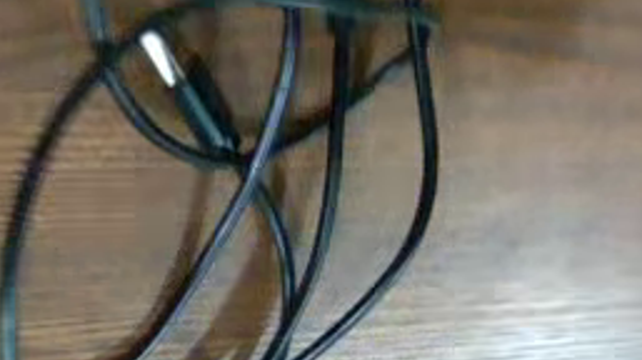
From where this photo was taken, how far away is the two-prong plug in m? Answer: Not in this picture.
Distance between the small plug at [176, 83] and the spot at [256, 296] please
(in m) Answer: 0.057
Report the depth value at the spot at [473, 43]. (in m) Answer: 0.212
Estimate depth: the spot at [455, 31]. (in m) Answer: 0.209
